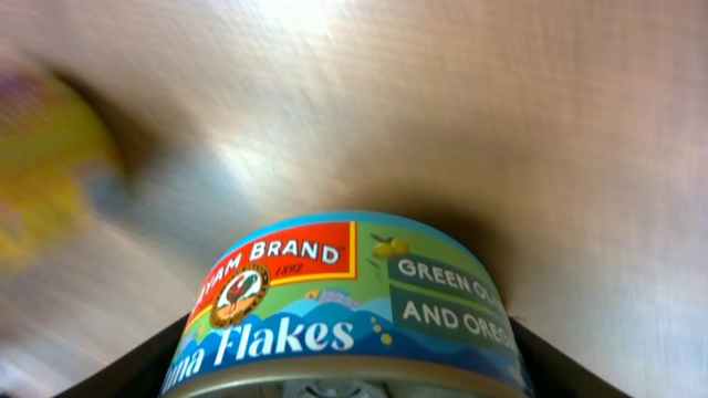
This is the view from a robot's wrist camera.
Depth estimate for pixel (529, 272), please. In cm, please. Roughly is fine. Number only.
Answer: 9
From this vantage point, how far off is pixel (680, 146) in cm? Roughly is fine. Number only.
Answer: 6
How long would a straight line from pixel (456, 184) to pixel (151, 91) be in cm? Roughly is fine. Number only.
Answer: 9
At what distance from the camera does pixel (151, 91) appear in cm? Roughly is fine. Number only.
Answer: 10
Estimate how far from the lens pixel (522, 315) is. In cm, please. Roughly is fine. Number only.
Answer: 9
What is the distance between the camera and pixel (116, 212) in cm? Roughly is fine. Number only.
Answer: 14
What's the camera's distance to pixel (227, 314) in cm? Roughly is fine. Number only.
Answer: 6
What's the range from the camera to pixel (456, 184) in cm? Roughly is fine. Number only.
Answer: 8
